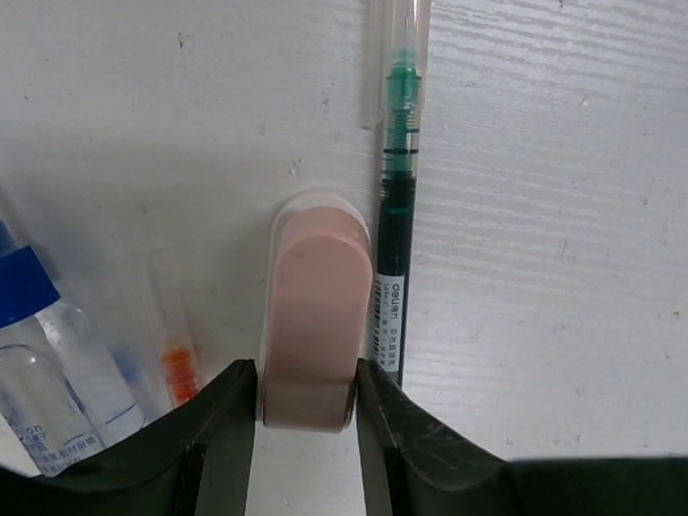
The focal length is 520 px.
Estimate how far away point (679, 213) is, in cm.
14.8
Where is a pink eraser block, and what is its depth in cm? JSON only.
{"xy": [312, 325], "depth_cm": 10.9}
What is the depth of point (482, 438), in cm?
17.3
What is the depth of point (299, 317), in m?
0.109
